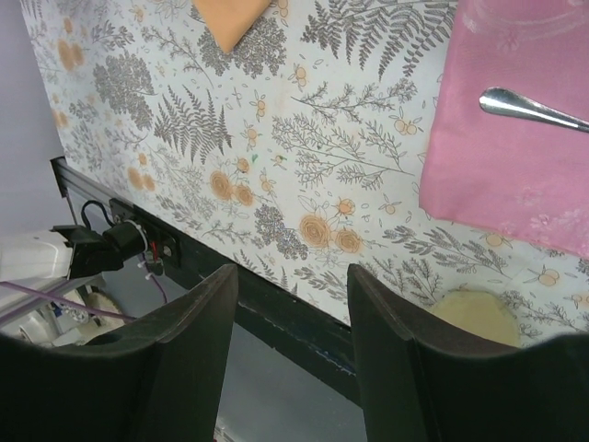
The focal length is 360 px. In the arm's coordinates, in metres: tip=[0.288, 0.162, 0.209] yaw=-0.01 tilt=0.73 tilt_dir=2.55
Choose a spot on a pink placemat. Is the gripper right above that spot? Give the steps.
Pink placemat: at (506, 175)
Where the gripper would land: (437, 159)
Offset right in the image: about 0.048 m
Offset up in the image: about -0.004 m
Image right, in the arm's axes = (cos(yaw), sin(yaw)) = (cos(-0.01), sin(-0.01)) = (1.000, -0.010)
Image up, in the arm's axes = (-sin(yaw), cos(yaw)) = (0.010, 1.000)
Move = offset right * image right + offset up * image up = 0.048 * (1.000, -0.010) + (-0.004) * (0.010, 1.000) = (0.048, -0.004) m
Target = tip + move = (0.288, 0.162) + (0.048, -0.004) = (0.336, 0.158) m
Distance to move = sqrt(0.048^2 + (-0.004)^2) = 0.048 m
Lined up (within 0.02 m)? 0.048 >= 0.02, so no
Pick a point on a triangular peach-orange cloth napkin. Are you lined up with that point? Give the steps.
Triangular peach-orange cloth napkin: at (230, 18)
Where the gripper would land: (437, 159)
Offset right in the image: about -0.215 m
Offset up in the image: about 0.098 m
Image right, in the arm's axes = (cos(yaw), sin(yaw)) = (cos(-0.01), sin(-0.01)) = (1.000, -0.010)
Image up, in the arm's axes = (-sin(yaw), cos(yaw)) = (0.010, 1.000)
Move = offset right * image right + offset up * image up = -0.215 * (1.000, -0.010) + 0.098 * (0.010, 1.000) = (-0.214, 0.100) m
Target = tip + move = (0.288, 0.162) + (-0.214, 0.100) = (0.074, 0.262) m
Distance to move = sqrt((-0.214)^2 + 0.100^2) = 0.236 m
Lined up (within 0.02 m)? 0.236 >= 0.02, so no
